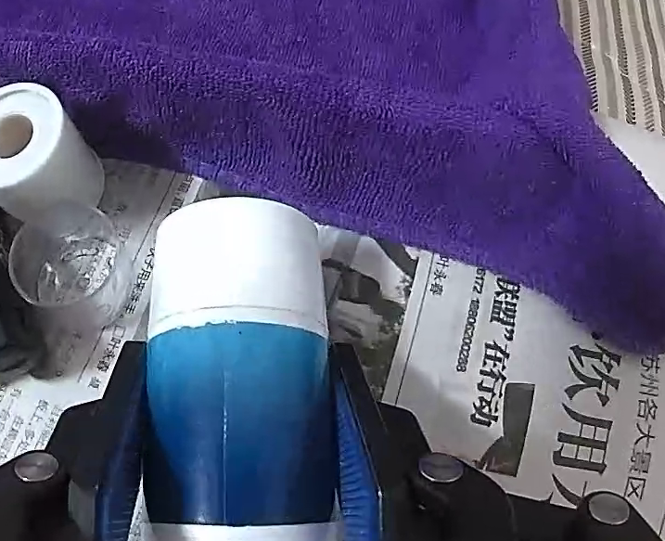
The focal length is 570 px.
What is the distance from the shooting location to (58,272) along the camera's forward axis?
0.437ft

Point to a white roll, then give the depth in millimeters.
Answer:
[29,159], 111 millimeters

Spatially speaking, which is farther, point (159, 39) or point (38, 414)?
point (159, 39)

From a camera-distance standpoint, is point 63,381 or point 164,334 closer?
point 164,334

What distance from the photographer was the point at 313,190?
5.40 inches

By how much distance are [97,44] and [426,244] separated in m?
0.093

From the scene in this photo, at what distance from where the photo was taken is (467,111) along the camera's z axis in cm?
11.7

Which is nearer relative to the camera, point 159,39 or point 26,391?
point 26,391

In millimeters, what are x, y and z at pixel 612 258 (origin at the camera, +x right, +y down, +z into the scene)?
(66, -1, 124)

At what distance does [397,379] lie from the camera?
132mm

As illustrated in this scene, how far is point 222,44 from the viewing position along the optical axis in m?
0.162

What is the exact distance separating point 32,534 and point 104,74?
9.9 centimetres

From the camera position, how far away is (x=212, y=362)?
3.63 inches

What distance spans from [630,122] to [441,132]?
0.100m

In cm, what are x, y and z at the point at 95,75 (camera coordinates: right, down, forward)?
(-5.4, -4.5, 11.8)

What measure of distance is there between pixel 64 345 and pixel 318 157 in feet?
0.247

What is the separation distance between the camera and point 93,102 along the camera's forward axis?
125 mm

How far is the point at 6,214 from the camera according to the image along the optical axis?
0.127 metres
